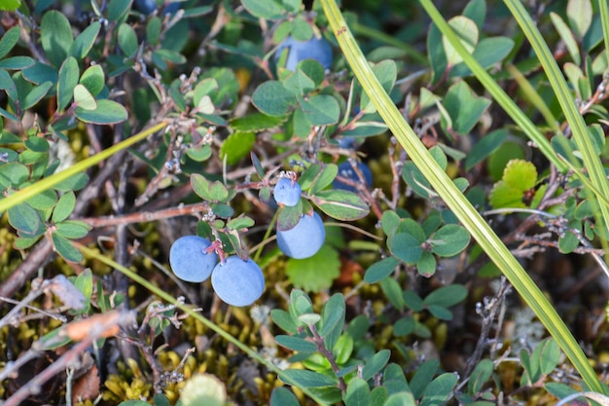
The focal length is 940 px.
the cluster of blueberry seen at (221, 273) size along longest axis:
1.5 cm
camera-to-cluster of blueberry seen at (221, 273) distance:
14.3 cm
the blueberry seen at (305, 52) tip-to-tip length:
1.0 cm
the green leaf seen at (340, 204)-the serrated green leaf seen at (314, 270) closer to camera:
The green leaf
